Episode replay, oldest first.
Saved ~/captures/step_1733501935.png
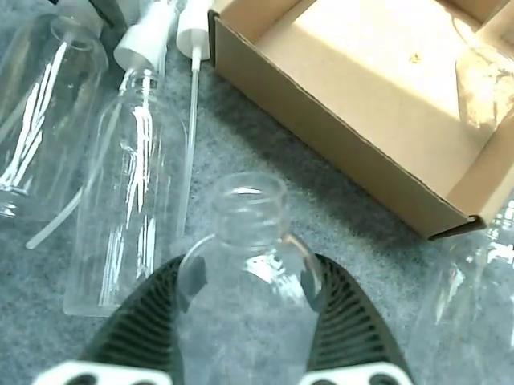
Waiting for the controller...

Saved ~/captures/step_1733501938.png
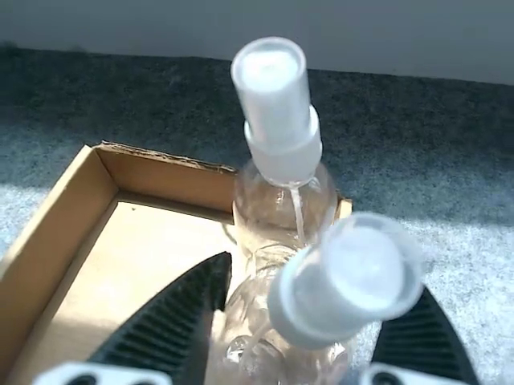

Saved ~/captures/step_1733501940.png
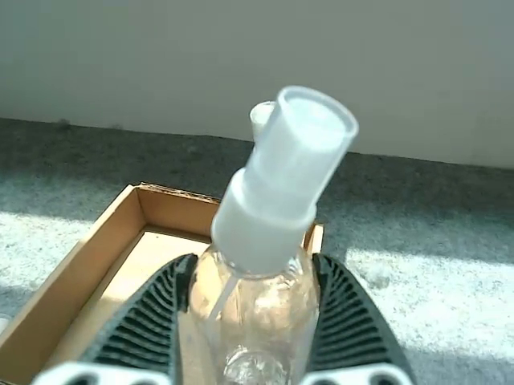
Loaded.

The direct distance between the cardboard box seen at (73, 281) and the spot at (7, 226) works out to 11.7 cm.
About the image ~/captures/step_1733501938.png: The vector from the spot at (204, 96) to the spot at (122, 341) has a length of 24.4 cm.
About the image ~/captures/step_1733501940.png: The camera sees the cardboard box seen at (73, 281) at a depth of 23.0 cm.
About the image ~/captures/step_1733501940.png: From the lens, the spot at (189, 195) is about 28.3 cm away.
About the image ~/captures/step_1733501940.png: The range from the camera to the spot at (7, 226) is 29.8 cm.
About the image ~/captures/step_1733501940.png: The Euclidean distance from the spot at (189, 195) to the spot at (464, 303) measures 22.3 cm.
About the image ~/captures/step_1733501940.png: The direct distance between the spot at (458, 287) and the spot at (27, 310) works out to 29.0 cm.
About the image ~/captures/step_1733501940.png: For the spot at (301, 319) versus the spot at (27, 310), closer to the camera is the spot at (301, 319).
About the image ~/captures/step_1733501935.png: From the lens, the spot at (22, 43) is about 19.4 cm away.
